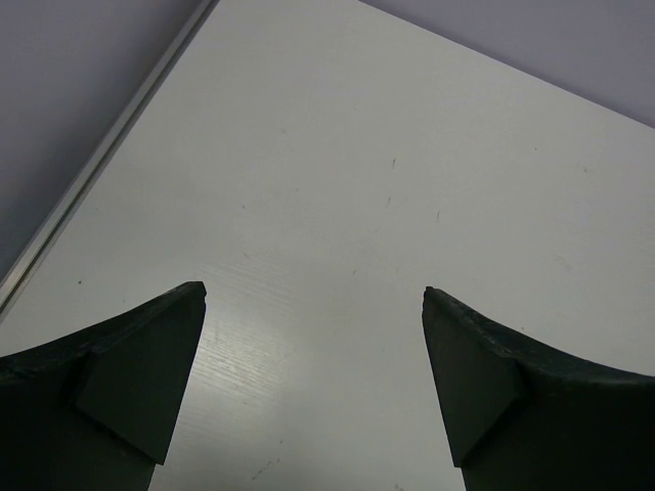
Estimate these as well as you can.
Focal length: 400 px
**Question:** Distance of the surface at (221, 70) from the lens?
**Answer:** 0.501 metres

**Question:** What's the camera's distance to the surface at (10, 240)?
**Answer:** 0.387 metres

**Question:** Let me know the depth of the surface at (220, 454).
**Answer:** 0.349 metres

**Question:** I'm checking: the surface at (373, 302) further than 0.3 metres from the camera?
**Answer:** yep

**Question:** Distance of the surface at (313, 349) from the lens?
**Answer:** 0.399 metres

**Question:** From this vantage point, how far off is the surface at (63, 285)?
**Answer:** 0.372 metres

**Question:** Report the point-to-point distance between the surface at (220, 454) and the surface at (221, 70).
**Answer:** 0.434 metres

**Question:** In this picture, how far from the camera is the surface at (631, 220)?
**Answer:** 0.553 metres

